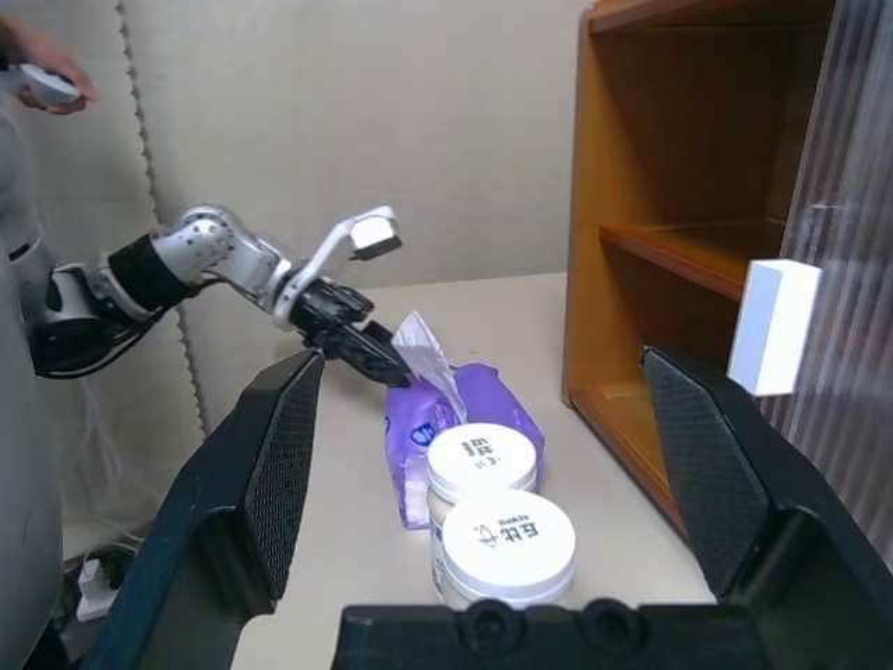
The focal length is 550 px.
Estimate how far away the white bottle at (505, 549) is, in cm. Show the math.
True size ≈ 5.0 cm
Endpoints: (444, 549), (575, 549)
Size in pixels = 575 - 444 = 131 px
Distance from the camera = focal length * true size / size in pixels = 550 * 5.0 / 131 = 21.0 cm
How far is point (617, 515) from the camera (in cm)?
34.9
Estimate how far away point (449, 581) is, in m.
0.216
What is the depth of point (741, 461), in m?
0.074
